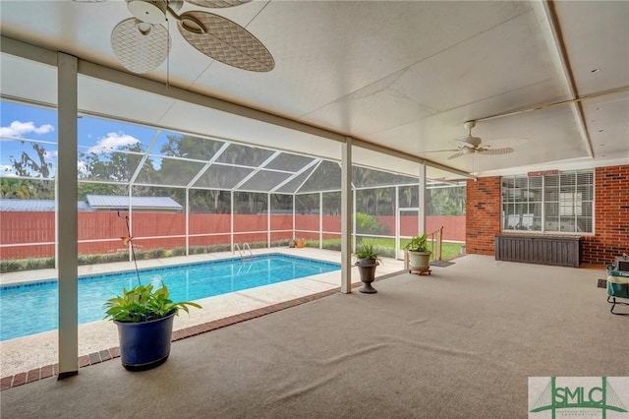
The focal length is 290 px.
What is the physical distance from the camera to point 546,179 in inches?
324

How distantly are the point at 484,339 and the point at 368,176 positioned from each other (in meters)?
8.36

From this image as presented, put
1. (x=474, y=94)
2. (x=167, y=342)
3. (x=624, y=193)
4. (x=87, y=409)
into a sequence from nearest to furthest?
(x=87, y=409) → (x=167, y=342) → (x=474, y=94) → (x=624, y=193)

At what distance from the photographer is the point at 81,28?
208 centimetres

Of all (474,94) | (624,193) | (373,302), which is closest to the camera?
(474,94)

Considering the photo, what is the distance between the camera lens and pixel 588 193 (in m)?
7.64

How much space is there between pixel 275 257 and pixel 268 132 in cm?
718

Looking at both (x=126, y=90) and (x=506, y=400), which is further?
(x=126, y=90)

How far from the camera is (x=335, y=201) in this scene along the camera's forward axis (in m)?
11.7

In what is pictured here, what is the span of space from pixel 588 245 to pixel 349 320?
7.68m

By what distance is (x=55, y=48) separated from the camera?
2348 mm

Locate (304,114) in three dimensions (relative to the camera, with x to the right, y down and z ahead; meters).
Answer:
(-0.14, -1.27, 3.95)

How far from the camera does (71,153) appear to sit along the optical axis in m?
2.52

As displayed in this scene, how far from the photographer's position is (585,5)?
1.88 metres

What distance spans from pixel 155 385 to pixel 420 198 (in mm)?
6485

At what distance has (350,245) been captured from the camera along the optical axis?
495cm

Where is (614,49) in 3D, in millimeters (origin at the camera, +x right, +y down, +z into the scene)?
(2422, -1288, 2375)

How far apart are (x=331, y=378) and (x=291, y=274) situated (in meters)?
6.32

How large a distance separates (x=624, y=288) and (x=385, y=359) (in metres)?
3.68

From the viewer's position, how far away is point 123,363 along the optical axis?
2586 mm

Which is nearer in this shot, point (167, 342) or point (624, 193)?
point (167, 342)

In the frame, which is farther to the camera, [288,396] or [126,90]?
[126,90]

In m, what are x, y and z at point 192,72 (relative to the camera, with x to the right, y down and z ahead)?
(-1.15, -1.28, 2.76)
